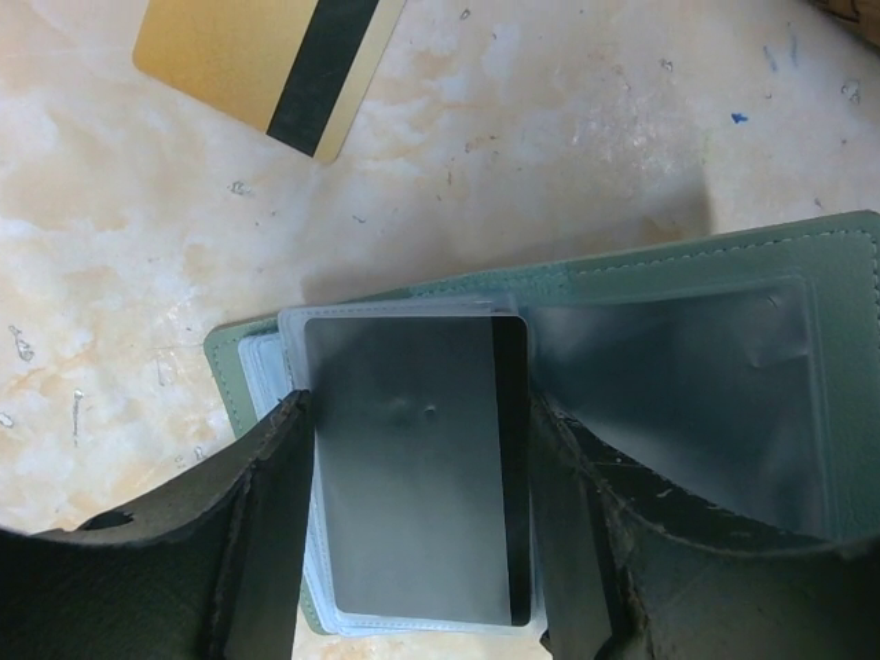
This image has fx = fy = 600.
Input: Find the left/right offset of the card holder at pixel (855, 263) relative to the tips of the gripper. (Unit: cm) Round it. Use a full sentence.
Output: Compared with the fingertips, the card holder at pixel (855, 263) sits off to the side by 8 cm to the right.
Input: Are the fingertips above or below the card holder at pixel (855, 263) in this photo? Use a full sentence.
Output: In the photo, the fingertips are below the card holder at pixel (855, 263).
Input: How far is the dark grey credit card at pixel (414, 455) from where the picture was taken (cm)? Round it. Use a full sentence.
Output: The range from the camera to the dark grey credit card at pixel (414, 455) is 15 cm.
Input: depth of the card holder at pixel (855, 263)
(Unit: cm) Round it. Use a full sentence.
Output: Looking through the camera, the card holder at pixel (855, 263) is about 12 cm away.
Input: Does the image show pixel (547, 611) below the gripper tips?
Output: Yes.
